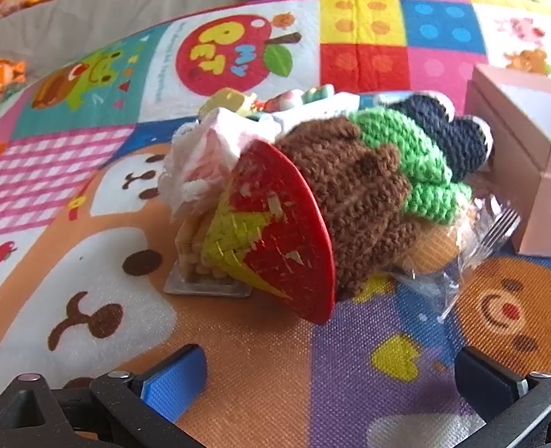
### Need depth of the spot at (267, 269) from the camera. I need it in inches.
about 5.7 inches

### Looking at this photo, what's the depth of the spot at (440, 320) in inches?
about 6.6 inches

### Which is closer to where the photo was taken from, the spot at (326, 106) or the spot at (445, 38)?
the spot at (326, 106)

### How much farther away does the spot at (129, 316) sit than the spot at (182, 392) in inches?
about 2.4 inches

